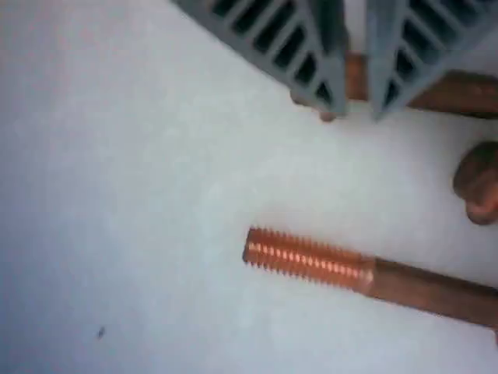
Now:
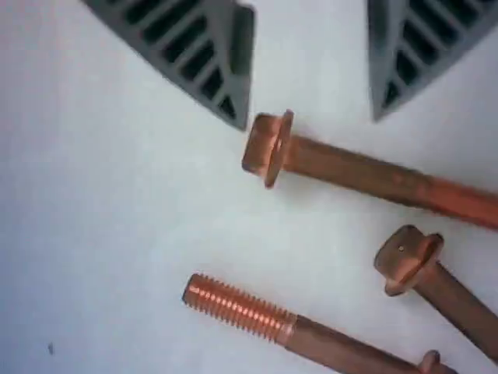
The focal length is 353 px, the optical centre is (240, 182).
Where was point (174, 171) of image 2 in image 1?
[133, 217]
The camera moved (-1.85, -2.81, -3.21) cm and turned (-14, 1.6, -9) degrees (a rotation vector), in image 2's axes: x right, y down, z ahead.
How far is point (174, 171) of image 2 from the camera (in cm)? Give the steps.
In image 1: (133, 217)
Lens distortion: small
Corrected for the turn = (133, 217) rotated by (14, -1.6, 9) degrees = (123, 112)
Shift in y = 112 - 171 = -59 px
Pixels from centre = 112 - 182 = -70 px
Depth = (focal length × move down - pixels from centre × move ahead) / shift = (353 × (-2.81) - (-70) × (-3.21)) / (-59) = (-991.93 - 224.7) / (-59) = -1216.63 / (-59) = 20.6 cm
